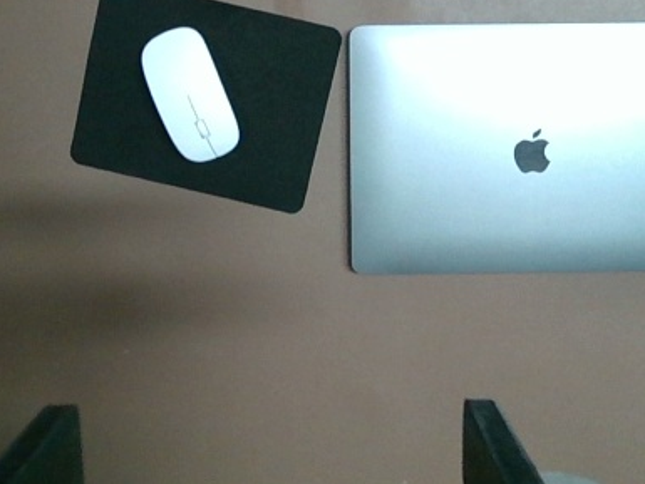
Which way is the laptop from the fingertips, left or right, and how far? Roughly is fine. 7 in right
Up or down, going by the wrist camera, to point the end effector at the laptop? up
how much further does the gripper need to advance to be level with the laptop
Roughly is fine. roughly 15 in
